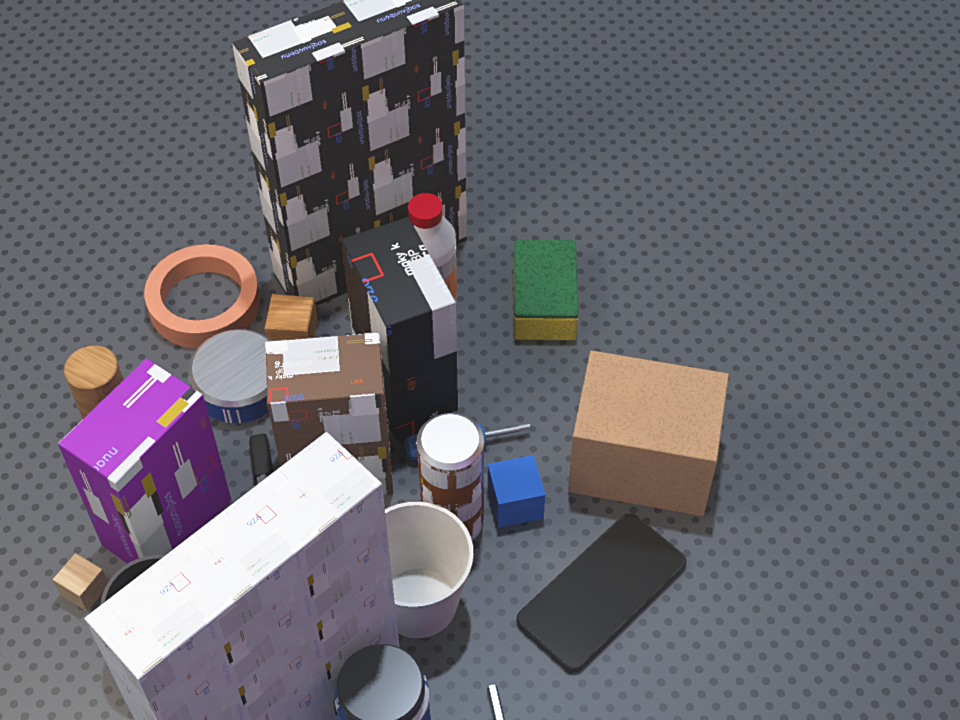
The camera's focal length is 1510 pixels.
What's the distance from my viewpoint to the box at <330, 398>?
That's 1.18 meters.
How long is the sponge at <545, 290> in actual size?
It comes to about 0.10 meters.
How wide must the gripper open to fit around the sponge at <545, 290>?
I'd say 0.06 meters.
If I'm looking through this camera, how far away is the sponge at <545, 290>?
Maybe 1.39 meters.
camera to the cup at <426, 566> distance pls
I'd say 1.26 meters.
